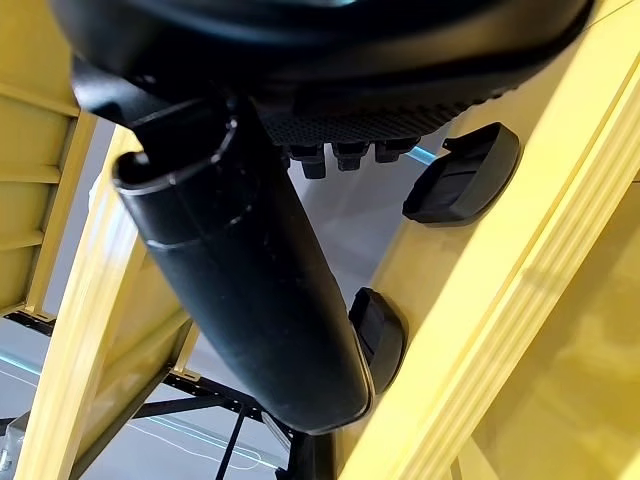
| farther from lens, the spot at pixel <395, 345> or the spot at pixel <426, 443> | the spot at pixel <395, 345> |
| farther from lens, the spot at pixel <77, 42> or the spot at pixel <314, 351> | the spot at pixel <314, 351> |
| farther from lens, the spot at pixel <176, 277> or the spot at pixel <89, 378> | the spot at pixel <89, 378> |
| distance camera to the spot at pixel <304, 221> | 2.7 inches |
